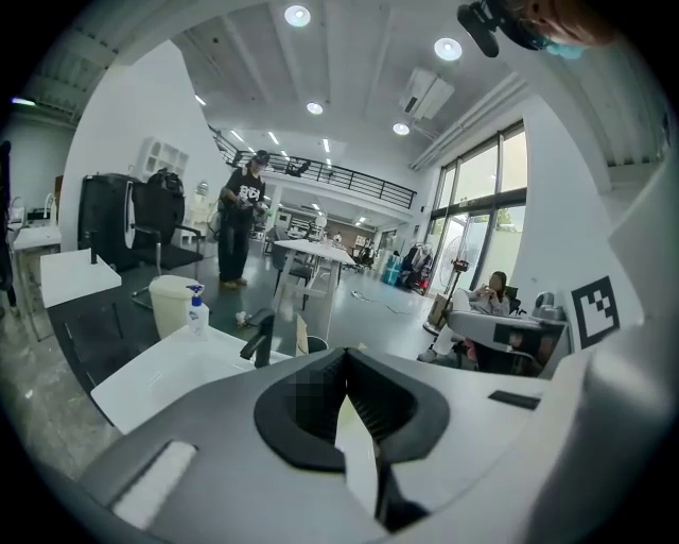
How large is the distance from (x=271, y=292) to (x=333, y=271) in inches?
46.96

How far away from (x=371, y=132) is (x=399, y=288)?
17.930 feet

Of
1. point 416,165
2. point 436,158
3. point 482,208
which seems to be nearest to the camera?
point 482,208

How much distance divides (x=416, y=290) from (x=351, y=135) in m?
5.81

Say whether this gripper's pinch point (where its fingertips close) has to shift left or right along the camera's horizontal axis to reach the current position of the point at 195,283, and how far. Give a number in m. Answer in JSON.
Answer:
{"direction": "left", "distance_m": 0.899}

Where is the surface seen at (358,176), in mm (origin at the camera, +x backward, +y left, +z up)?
(-5505, -630, 3499)

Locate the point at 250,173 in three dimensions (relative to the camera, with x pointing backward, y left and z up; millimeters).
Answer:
(-1523, 1026, 1098)

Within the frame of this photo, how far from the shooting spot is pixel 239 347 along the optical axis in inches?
16.26

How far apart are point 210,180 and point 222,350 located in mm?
4749

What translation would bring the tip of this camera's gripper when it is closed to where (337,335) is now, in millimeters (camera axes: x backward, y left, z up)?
(-1374, 40, -575)

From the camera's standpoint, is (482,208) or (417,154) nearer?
(482,208)

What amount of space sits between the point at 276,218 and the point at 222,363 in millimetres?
4052

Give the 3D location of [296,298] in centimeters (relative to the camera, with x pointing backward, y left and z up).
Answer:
(-202.1, 58.0, -36.1)

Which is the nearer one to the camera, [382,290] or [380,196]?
[382,290]

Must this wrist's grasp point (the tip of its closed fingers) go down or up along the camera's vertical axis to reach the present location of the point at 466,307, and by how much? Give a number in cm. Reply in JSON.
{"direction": "down", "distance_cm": 29.5}

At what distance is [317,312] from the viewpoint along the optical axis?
71.15 inches

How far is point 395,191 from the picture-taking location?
557.6 centimetres

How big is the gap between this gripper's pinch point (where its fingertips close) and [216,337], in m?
0.52

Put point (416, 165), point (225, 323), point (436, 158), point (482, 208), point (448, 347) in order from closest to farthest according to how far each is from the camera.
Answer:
point (225, 323)
point (448, 347)
point (482, 208)
point (436, 158)
point (416, 165)

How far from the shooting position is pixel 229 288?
1.68 meters

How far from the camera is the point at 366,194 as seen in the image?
543.4cm

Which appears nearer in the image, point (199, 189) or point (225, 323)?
point (225, 323)

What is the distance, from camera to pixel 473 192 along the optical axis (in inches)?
119.14

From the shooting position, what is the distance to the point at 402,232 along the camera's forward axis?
5.94 m

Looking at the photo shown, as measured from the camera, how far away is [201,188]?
9.369ft

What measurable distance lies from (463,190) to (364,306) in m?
4.10

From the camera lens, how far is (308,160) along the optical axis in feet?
17.37
